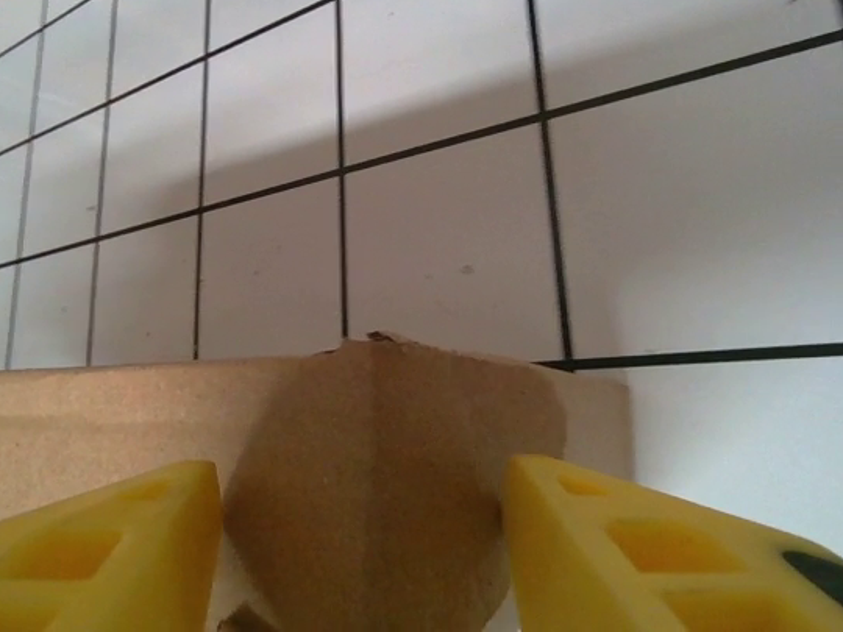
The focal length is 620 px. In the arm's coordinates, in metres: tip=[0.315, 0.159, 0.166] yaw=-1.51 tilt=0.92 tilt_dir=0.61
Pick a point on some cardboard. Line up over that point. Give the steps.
Cardboard: at (359, 453)
Spot straight below the gripper: (361, 491)
Error right in the picture ≈ 0.006 m
Error up in the picture ≈ 0.006 m
Picture right, in the arm's axes = (cos(yaw), sin(yaw)) = (cos(-1.51), sin(-1.51)) = (0.061, -0.998)
Picture up, in the arm's axes = (-sin(yaw), cos(yaw)) = (0.998, 0.061)
Move = error right × picture right + error up × picture up = 0.006 × (0.061, -0.998) + 0.006 × (0.998, 0.061) = (0.006, -0.006) m
Target = tip + move = (0.315, 0.159) + (0.006, -0.006) = (0.321, 0.153) m
Length of the move = √(0.006² + (-0.006)²) = 0.008 m
Lined up before moving (within 0.02 m)? 0.008 < 0.02, so yes
